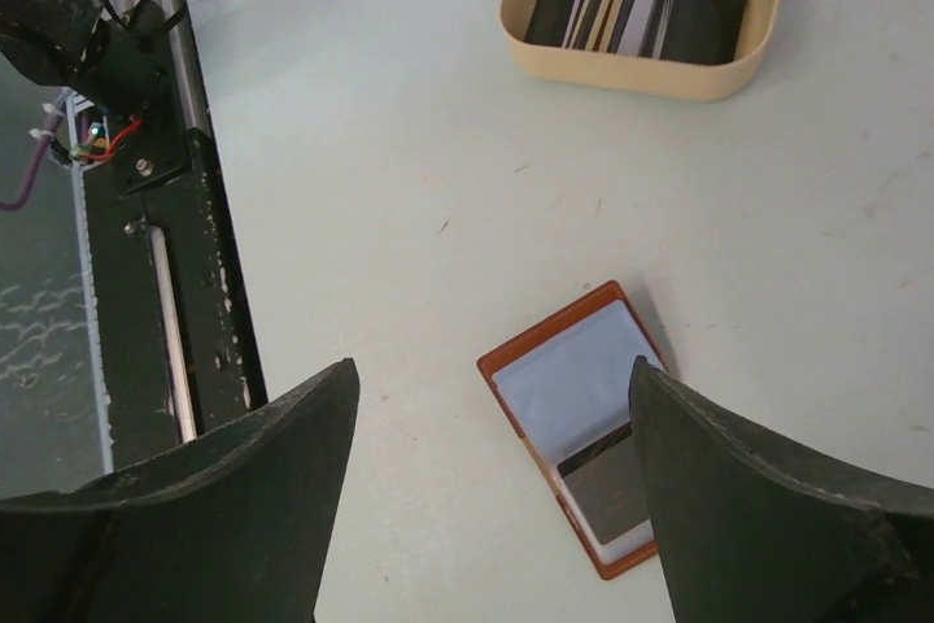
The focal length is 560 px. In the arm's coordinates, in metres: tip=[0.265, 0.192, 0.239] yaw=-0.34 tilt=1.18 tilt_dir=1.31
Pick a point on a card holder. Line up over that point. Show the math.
Card holder: at (555, 375)
Where the gripper would land: (559, 432)
Offset right in the picture ~ -0.001 m
Offset up in the picture ~ 0.035 m
Picture right, in the arm's axes = (cos(yaw), sin(yaw)) = (cos(-0.34), sin(-0.34)) = (0.943, -0.333)
Picture up, in the arm's axes = (-sin(yaw), cos(yaw)) = (0.333, 0.943)
Move = offset right * picture right + offset up * picture up = -0.001 * (0.943, -0.333) + 0.035 * (0.333, 0.943) = (0.011, 0.033) m
New position = tip + move = (0.265, 0.192) + (0.011, 0.033) = (0.276, 0.225) m
Length of the move = sqrt(0.011**2 + 0.033**2) = 0.035 m
Already lined up (within 0.02 m)? 0.035 >= 0.02, so no
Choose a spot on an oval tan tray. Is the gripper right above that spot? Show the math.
Oval tan tray: at (666, 78)
Where the gripper would land: (559, 432)
Offset right in the picture ~ 0.083 m
Offset up in the picture ~ 0.233 m
Picture right, in the arm's axes = (cos(yaw), sin(yaw)) = (cos(-0.34), sin(-0.34)) = (0.943, -0.333)
Picture up, in the arm's axes = (-sin(yaw), cos(yaw)) = (0.333, 0.943)
Move = offset right * picture right + offset up * picture up = 0.083 * (0.943, -0.333) + 0.233 * (0.333, 0.943) = (0.156, 0.192) m
New position = tip + move = (0.265, 0.192) + (0.156, 0.192) = (0.421, 0.384) m
Length of the move = sqrt(0.156**2 + 0.192**2) = 0.247 m
Lined up (within 0.02 m)? 0.247 >= 0.02, so no
